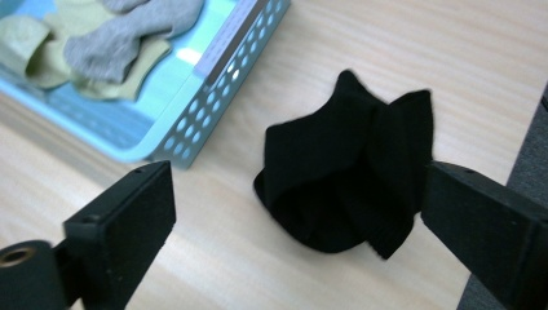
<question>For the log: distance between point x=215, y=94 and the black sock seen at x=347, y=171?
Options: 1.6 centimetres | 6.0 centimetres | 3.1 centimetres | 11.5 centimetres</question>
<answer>11.5 centimetres</answer>
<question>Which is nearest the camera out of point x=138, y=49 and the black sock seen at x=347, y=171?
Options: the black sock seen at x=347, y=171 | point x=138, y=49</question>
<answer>the black sock seen at x=347, y=171</answer>
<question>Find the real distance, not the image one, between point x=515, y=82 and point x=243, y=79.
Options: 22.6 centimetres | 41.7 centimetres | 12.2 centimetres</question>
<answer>22.6 centimetres</answer>
